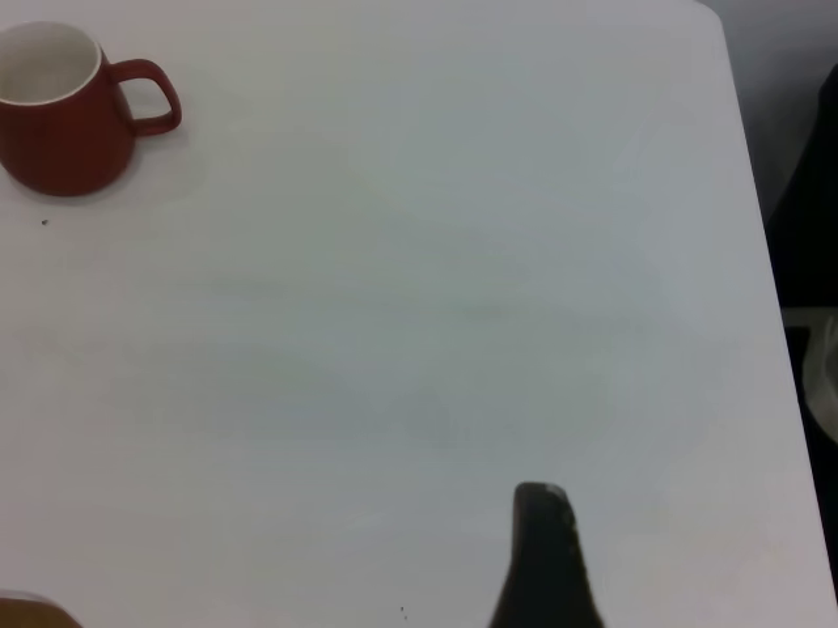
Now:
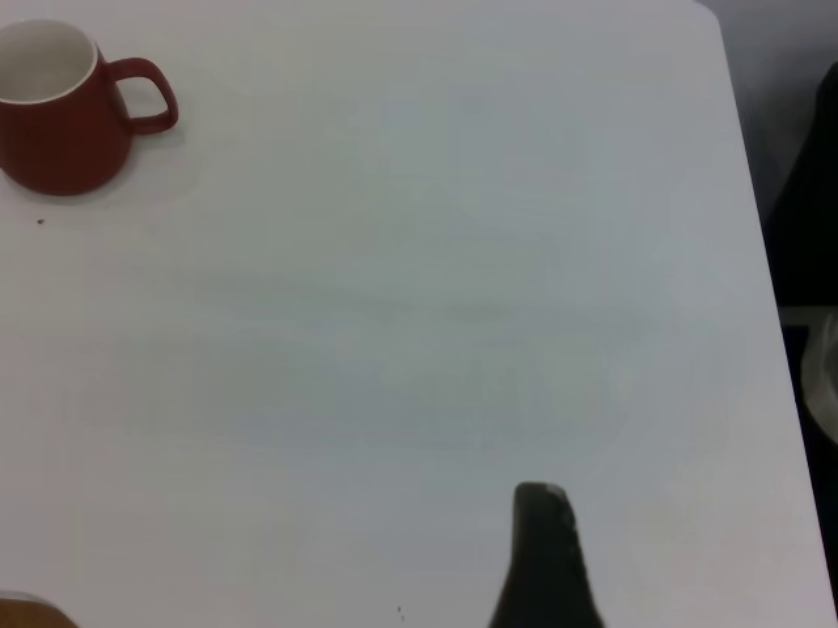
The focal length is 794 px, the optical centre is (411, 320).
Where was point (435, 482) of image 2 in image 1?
[436, 483]
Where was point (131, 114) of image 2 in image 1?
[135, 115]
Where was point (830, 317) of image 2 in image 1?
[831, 318]
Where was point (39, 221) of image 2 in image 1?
[43, 222]
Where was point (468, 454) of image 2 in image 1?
[469, 455]
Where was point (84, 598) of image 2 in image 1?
[86, 598]
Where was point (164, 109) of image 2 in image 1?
[167, 110]
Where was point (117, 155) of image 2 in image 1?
[120, 156]
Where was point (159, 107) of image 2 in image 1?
[162, 109]
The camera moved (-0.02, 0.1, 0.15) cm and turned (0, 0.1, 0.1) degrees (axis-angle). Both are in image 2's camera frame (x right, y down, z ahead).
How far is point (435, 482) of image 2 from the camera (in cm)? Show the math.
Match in image 1: (436, 483)
Lens distortion: small
With the camera's turn undone = (436, 483) rotated by (0, -0.1, -0.1) degrees = (435, 483)
Disparity in y = 483 - 482 = 1 px, too small to triangulate
Estimated depth ≈ 47.3 cm
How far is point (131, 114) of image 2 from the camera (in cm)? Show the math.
Match in image 1: (135, 115)
Lens distortion: small
With the camera's turn undone = (135, 115) rotated by (0, -0.1, -0.1) degrees = (133, 115)
Disparity in x = 133 - 131 = 2 px, too small to triangulate
Estimated depth ≈ 59.8 cm
